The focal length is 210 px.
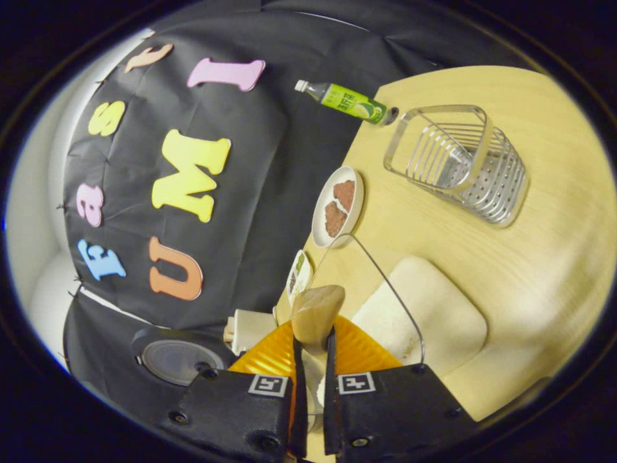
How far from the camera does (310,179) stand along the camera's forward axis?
728mm

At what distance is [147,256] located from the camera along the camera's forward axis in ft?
2.30

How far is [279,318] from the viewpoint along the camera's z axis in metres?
0.67

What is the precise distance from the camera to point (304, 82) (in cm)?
32.0

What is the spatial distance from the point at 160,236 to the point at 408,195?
2.910ft

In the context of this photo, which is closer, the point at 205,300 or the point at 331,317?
the point at 331,317

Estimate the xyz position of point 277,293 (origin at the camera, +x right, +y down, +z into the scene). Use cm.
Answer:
(-13.8, 31.5, 87.4)

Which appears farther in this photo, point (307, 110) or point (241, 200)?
point (241, 200)

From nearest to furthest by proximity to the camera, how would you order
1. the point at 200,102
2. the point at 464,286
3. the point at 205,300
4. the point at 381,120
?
the point at 464,286, the point at 381,120, the point at 200,102, the point at 205,300

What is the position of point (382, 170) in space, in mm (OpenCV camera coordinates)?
(140, -134, 358)

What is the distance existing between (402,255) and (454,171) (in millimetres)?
141

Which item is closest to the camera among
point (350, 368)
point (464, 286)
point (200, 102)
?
point (350, 368)

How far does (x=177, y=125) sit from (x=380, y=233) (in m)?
0.82

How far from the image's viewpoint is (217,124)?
1.939 feet

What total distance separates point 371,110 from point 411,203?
0.25 m

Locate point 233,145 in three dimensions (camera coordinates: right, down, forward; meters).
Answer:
(-0.269, -0.352, 0.639)

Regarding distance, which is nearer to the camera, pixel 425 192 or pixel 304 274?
pixel 425 192

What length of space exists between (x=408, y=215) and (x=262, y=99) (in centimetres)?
65.4

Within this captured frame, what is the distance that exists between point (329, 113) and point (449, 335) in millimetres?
753

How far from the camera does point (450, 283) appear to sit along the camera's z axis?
15.0 cm

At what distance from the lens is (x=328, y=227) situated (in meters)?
0.48

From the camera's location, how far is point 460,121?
182mm

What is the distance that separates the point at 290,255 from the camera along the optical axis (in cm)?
83.5
